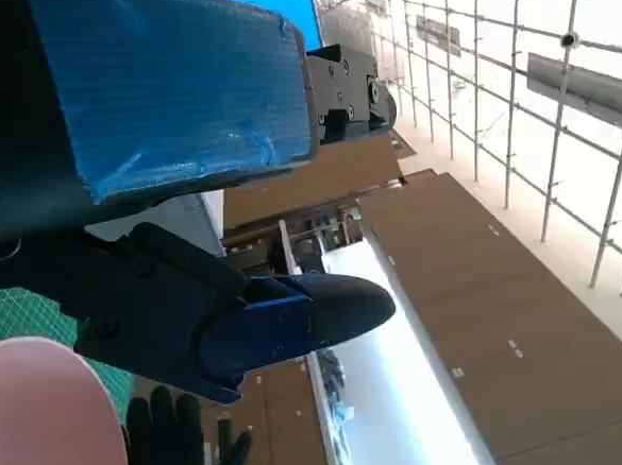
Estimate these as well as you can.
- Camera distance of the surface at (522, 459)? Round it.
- Close to 166cm.
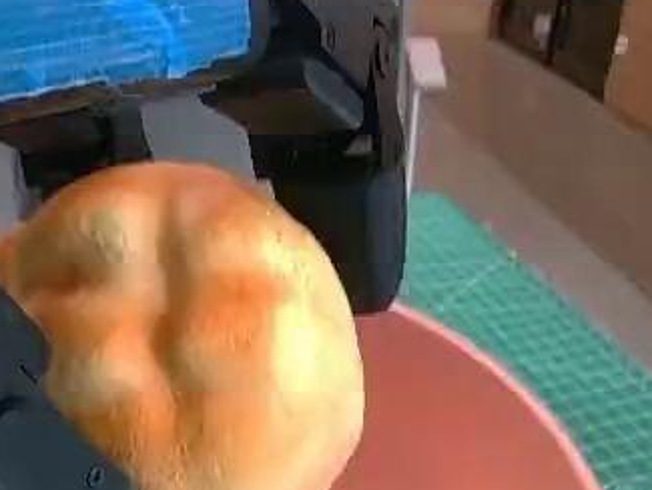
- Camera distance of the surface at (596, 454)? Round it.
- Close to 35cm.
